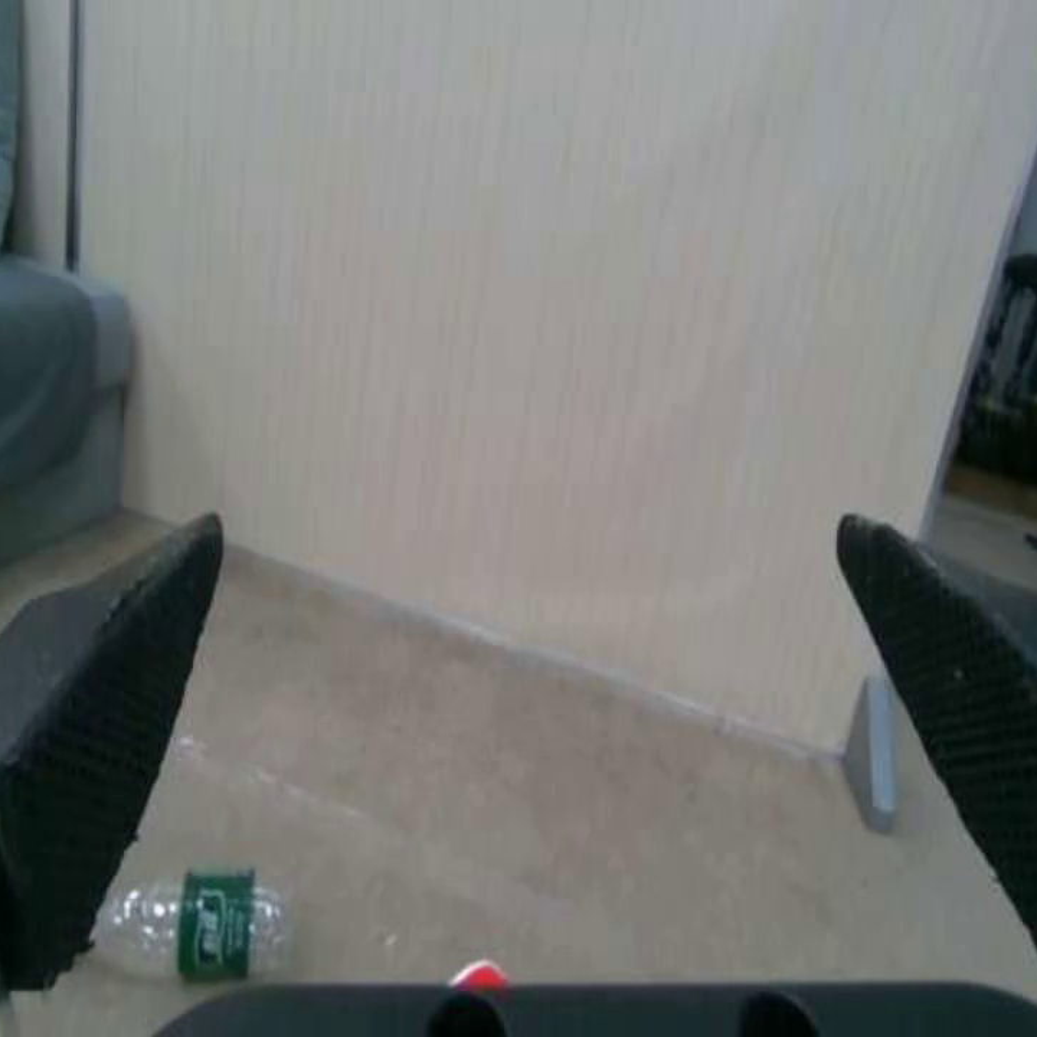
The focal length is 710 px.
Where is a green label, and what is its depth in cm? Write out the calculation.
Location: (218, 902)
Edges: (180, 922), (249, 926)
Size in the image = sqrt((249 - 180)^2 + (926 - 922)^2) = 69 px
Actual size ≈ 5.1 cm
Distance from the camera = focal length * actual size / size in the image = 710 * 5.1 / 69 = 52.5 cm
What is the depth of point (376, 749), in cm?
85.3
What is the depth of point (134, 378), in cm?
120.6
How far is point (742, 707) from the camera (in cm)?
110.5
